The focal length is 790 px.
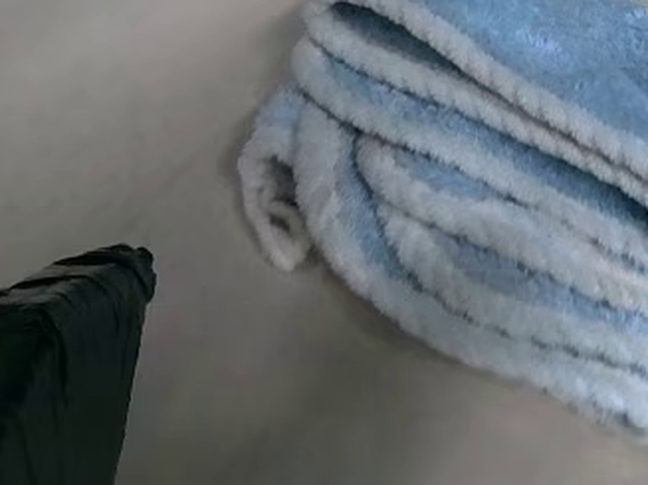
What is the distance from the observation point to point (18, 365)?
2.65 inches

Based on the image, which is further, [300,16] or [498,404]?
[300,16]

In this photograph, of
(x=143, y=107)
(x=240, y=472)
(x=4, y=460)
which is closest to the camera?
(x=4, y=460)

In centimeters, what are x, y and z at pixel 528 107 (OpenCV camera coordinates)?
(4.6, -3.1, 17.7)

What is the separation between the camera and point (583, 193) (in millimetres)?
177

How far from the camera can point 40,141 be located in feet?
0.635

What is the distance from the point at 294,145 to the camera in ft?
0.650

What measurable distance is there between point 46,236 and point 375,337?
76mm

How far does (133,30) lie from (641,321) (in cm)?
15.7

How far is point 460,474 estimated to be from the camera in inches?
6.00

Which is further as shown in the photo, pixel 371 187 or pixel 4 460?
pixel 371 187

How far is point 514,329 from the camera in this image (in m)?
0.170

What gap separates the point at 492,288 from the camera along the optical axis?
0.572ft

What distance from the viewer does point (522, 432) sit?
15.9cm

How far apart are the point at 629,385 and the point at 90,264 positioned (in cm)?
11.9

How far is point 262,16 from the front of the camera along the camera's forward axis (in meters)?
0.237

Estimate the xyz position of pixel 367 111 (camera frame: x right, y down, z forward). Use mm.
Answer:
(11, -32, 190)

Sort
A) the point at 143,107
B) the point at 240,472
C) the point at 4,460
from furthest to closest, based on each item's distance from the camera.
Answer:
the point at 143,107 → the point at 240,472 → the point at 4,460

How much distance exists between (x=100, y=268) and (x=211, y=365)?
70 mm

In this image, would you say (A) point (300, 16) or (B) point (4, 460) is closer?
(B) point (4, 460)

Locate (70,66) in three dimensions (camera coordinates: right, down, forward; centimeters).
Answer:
(-6.9, -4.8, 21.2)

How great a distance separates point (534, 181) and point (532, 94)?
0.020 meters
